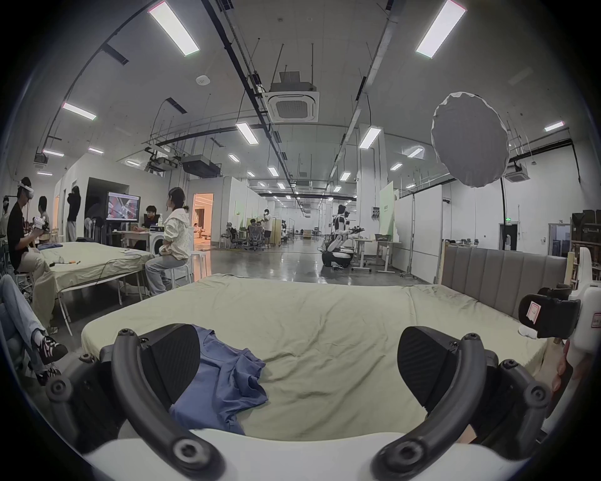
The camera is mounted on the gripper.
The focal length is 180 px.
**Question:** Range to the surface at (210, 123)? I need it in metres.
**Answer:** 5.43

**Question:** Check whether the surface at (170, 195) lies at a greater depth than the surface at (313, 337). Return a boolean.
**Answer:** true

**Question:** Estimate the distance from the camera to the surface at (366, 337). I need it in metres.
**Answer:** 0.58

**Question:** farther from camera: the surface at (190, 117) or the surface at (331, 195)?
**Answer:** surface at (331, 195)

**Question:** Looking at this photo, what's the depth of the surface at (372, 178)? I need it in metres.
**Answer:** 6.16

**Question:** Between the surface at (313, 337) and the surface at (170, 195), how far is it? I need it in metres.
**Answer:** 1.82

